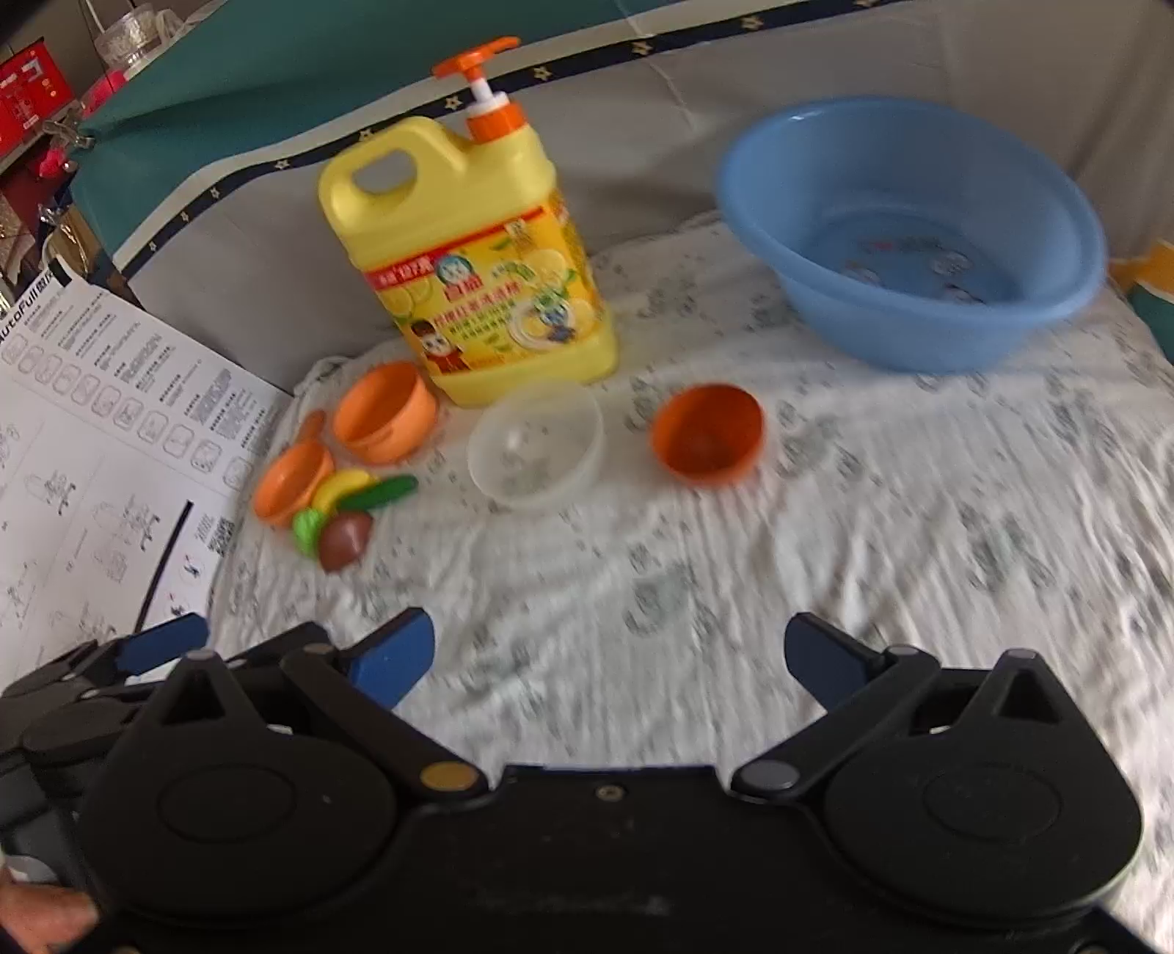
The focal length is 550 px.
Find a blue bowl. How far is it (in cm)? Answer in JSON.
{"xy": [915, 233], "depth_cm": 37.3}
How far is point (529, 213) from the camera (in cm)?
29.4
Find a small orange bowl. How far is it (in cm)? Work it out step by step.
Location: (706, 435)
Opposite edges: (651, 434), (764, 434)
Span in the image = 764 - 651 = 113 px
True span ~ 6.5 cm
Distance = focal length * true span / span in the image = 550 * 6.5 / 113 = 31.6 cm
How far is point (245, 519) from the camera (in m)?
0.469
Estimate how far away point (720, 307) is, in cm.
40.7
